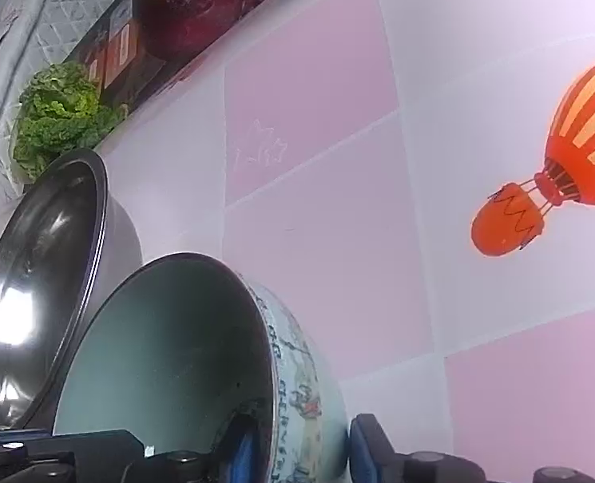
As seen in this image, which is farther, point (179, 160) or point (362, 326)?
point (179, 160)

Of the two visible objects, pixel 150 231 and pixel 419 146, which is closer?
pixel 419 146

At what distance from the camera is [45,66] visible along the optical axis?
3.318 feet

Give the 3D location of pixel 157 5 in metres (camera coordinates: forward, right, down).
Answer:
(0.421, -0.105, -0.181)

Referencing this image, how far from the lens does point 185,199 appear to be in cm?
30.8

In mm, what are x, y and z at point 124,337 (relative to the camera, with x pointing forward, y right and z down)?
(183, -55, 30)

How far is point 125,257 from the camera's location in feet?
0.92

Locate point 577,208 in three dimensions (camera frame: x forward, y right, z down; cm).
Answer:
(15.9, 8.0, -1.1)

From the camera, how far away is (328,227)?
225 mm

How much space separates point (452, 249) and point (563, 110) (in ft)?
0.19

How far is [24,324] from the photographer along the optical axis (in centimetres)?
35.8

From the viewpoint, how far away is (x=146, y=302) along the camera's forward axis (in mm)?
175

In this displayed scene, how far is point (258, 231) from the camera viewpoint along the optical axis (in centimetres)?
25.6

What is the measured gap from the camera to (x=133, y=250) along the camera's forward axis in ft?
0.98

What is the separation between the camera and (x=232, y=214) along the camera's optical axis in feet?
0.90

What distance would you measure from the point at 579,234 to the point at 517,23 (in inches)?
3.67

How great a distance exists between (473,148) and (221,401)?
0.12 metres

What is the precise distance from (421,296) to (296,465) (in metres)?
0.08

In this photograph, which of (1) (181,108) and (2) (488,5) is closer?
(2) (488,5)

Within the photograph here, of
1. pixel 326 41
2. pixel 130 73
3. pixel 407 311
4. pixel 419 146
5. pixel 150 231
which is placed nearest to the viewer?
pixel 407 311

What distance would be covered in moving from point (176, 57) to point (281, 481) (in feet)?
1.31

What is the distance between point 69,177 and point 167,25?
0.525 ft

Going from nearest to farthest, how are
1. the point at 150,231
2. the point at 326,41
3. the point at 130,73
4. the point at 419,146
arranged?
the point at 419,146
the point at 326,41
the point at 150,231
the point at 130,73
